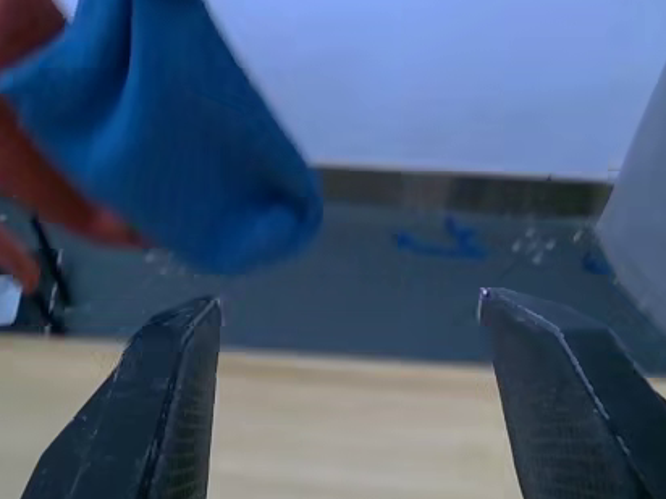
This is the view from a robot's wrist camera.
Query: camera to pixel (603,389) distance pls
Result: 68mm
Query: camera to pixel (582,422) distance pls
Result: 69mm
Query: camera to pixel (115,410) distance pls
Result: 67mm
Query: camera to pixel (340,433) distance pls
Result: 323mm
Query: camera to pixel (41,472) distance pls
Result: 61mm
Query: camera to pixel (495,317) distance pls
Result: 98mm
